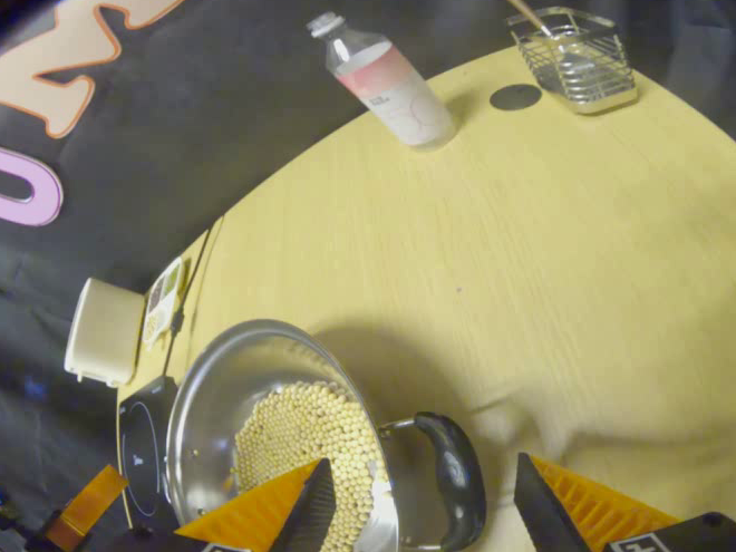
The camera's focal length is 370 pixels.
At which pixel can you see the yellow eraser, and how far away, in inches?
not in the image
Locate the cooktop and estimate the distance from the camera (inches).
<142, 454>, 15.6 in
Locate a pot and estimate the distance from the camera (inches).
<240, 370>, 11.9 in
Find the bottle and give the pixel.
<385, 81>
Depth reading at the point at <281, 185> (inches)?
20.6 in
